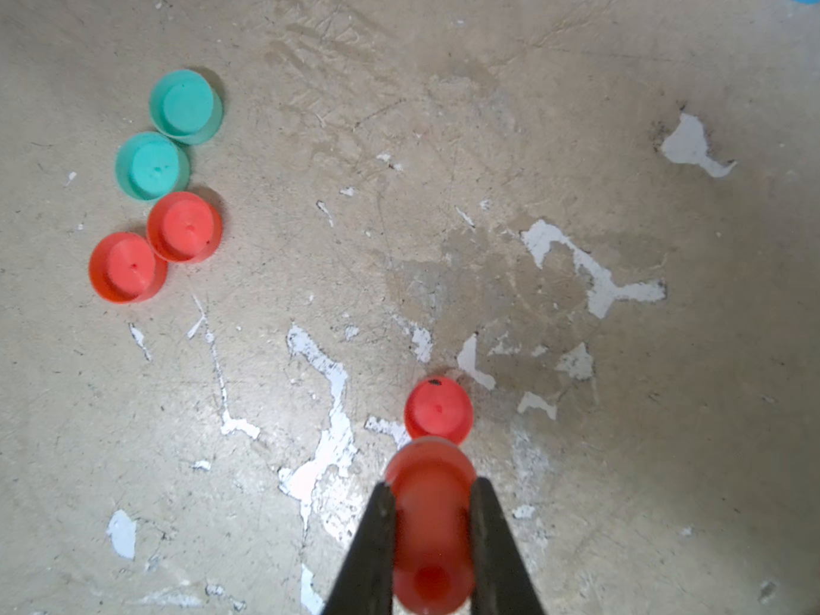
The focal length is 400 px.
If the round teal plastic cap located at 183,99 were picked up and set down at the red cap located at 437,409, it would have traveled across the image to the right.
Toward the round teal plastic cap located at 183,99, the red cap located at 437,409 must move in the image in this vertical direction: up.
